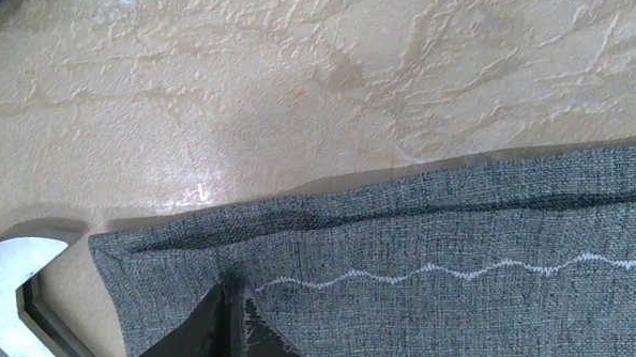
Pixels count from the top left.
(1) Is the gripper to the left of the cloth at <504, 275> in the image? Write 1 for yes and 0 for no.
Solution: 1
